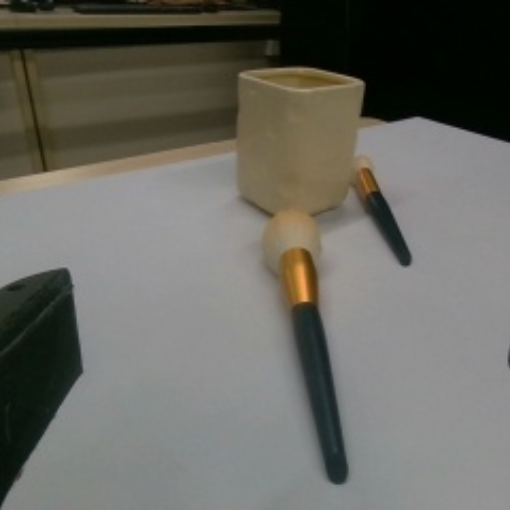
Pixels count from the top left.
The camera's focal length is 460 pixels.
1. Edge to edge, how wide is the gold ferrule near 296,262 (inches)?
Roughly 0.8 inches
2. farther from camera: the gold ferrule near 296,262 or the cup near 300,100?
The cup
